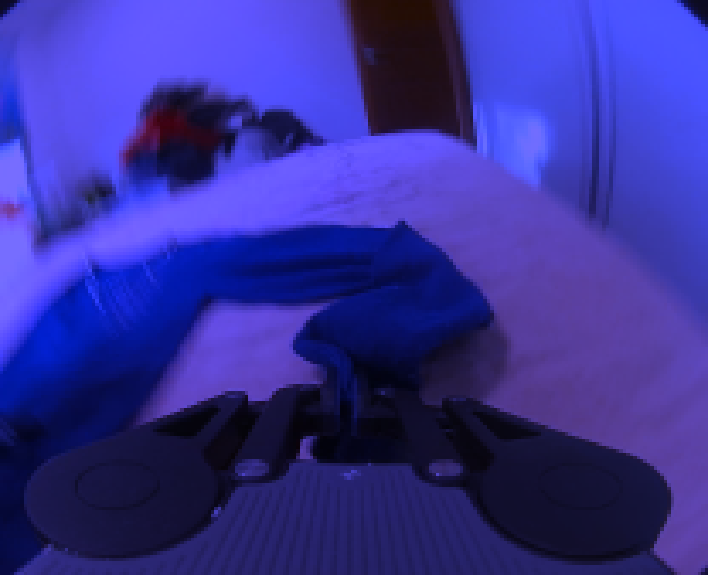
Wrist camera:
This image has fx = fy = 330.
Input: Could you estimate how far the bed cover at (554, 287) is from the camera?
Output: 18.2 cm or so.
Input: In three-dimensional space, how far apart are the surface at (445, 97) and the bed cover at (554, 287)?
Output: That's roughly 227.3 cm.
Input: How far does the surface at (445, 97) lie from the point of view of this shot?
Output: Close to 191.5 cm.
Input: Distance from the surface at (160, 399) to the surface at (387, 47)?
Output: Looks like 232.7 cm.
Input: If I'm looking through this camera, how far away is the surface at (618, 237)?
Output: Maybe 49.7 cm.
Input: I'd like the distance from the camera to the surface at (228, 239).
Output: The camera is 32.2 cm from the surface at (228, 239).
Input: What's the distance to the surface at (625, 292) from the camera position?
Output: Close to 16.2 cm.
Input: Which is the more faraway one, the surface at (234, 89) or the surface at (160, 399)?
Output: The surface at (234, 89) is farther.
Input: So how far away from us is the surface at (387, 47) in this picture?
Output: Estimated at 171.2 cm.
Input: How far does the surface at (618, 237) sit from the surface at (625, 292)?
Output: Around 50.4 cm.
